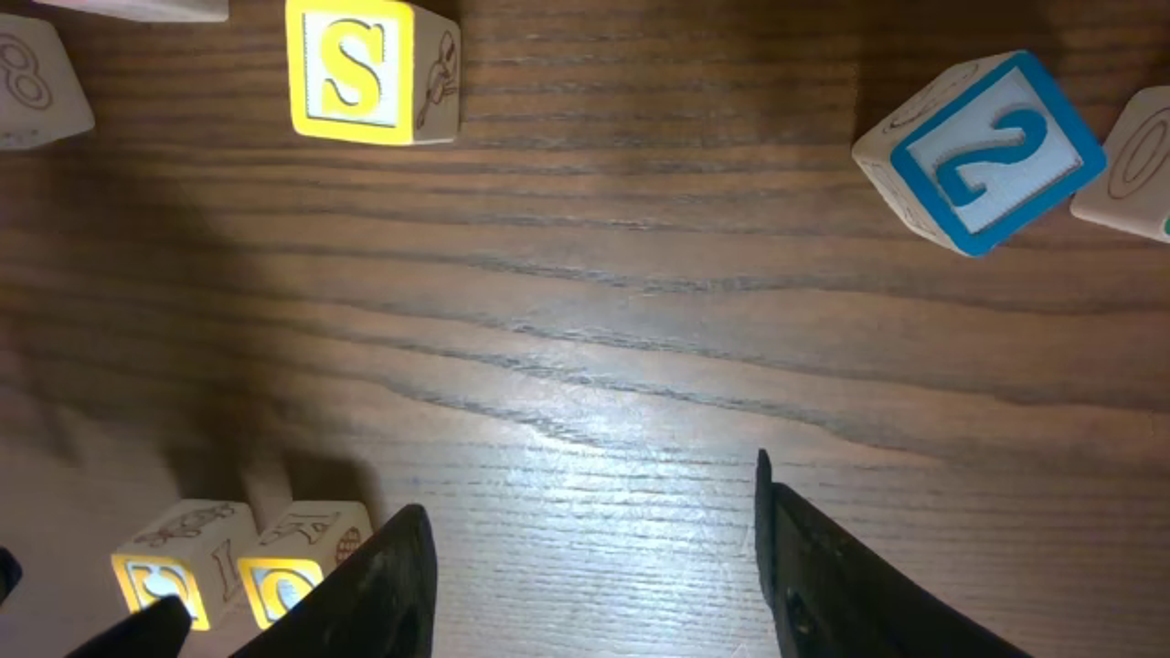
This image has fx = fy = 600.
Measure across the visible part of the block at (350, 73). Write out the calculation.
True size ~ 4.0 cm
Opposite edges: (289, 73), (459, 73)
Size in pixels = 459 - 289 = 170 px
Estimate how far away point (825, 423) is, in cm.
17.1
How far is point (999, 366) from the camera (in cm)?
15.8
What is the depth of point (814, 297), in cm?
16.0
